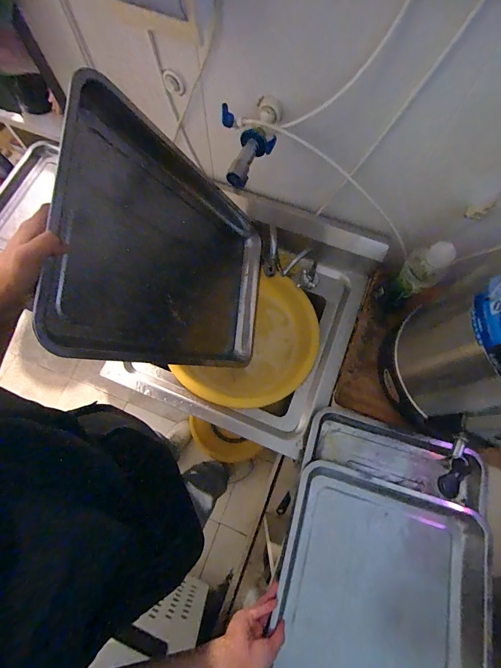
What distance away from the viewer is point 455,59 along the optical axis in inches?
14.62

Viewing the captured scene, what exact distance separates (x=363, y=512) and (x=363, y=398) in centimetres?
21.5

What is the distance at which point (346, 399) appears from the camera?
656 mm

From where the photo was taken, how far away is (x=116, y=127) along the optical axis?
0.425m

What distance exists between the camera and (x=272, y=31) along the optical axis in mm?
467

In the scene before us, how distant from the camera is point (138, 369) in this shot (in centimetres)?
70.1

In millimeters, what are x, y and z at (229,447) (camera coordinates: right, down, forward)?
(-92, 485, 1313)

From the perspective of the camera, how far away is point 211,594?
1173 millimetres

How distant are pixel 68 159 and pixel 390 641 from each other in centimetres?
88.1

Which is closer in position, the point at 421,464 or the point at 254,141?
the point at 254,141

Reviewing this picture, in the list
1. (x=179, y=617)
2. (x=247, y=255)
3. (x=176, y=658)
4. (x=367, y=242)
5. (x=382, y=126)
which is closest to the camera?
(x=176, y=658)

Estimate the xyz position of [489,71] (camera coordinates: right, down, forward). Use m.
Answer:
(0.289, -0.317, 0.371)

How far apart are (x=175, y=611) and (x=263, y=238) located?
3.524ft

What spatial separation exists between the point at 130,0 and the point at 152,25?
0.034 metres

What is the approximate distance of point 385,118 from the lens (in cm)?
46.2

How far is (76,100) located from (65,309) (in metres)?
0.244

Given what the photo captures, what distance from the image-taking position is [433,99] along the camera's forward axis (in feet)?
1.368

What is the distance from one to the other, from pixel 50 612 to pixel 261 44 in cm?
87.4

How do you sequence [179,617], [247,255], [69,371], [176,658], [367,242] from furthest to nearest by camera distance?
[69,371], [179,617], [247,255], [367,242], [176,658]

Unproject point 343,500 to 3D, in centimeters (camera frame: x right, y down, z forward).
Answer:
(18.1, 32.4, 59.5)

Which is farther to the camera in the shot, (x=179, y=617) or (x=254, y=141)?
(x=179, y=617)

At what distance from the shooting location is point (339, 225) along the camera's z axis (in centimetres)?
68.1

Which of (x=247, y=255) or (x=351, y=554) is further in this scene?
(x=247, y=255)
